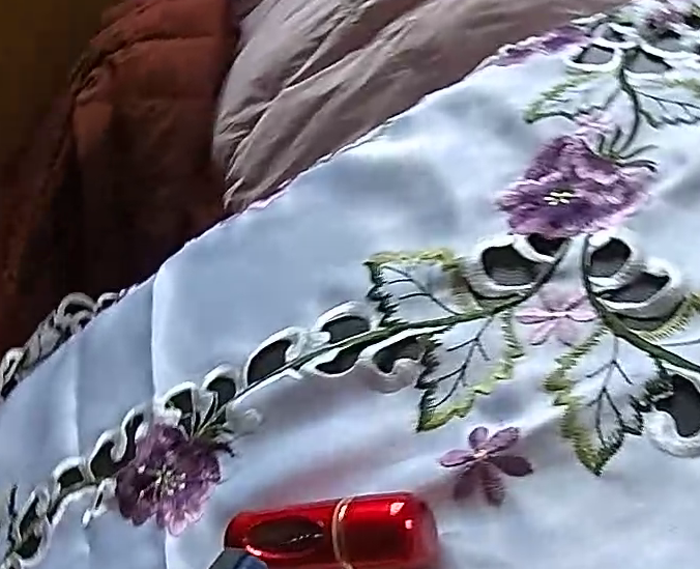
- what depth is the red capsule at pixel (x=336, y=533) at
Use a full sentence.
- The red capsule at pixel (x=336, y=533) is at a depth of 6.9 in.
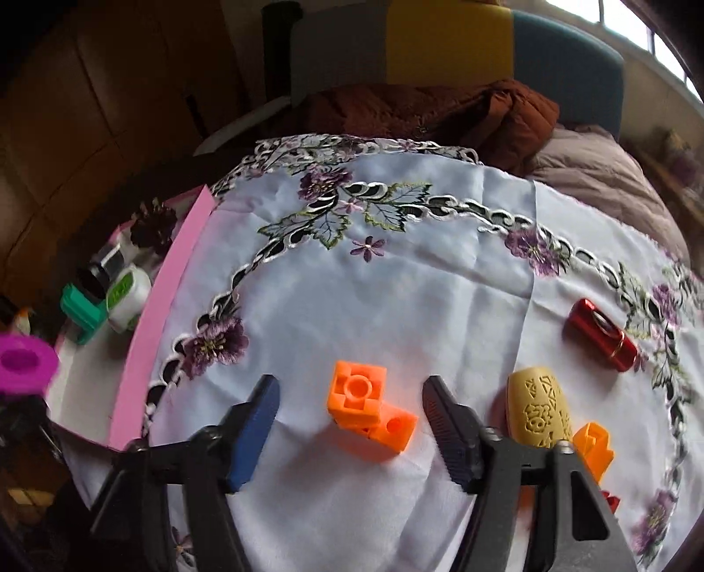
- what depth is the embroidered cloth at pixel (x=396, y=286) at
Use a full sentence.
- The embroidered cloth at pixel (x=396, y=286) is at a depth of 7.4 in.
